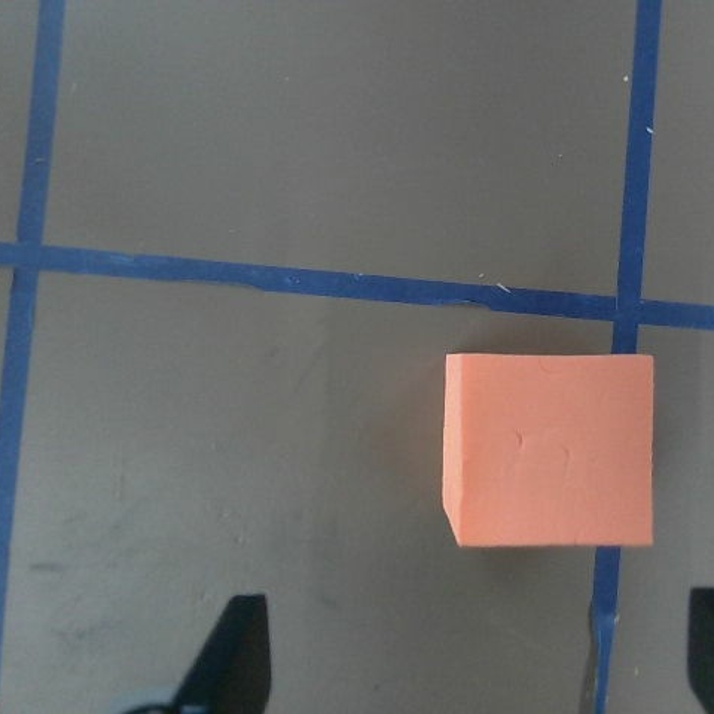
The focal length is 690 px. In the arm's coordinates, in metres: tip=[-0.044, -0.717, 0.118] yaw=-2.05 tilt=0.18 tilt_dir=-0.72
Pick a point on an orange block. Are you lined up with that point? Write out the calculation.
Orange block: pixel (546, 435)
Where the gripper would land: (444, 527)
Gap right in the image ~ 0.028 m
Gap up in the image ~ 0.038 m
Image right, in the arm's axes = (cos(yaw), sin(yaw)) = (cos(-2.05), sin(-2.05)) = (-0.461, -0.887)
Image up, in the arm's axes = (-sin(yaw), cos(yaw)) = (0.887, -0.461)
Move = gap right * image right + gap up * image up = 0.028 * (-0.461, -0.887) + 0.038 * (0.887, -0.461) = (0.021, -0.042) m
Target = tip + move = (-0.044, -0.717) + (0.021, -0.042) = (-0.023, -0.759) m
Length of the move = sqrt(0.021**2 + (-0.042)**2) = 0.047 m
Lined up (within 0.02 m)? 0.047 >= 0.02, so no
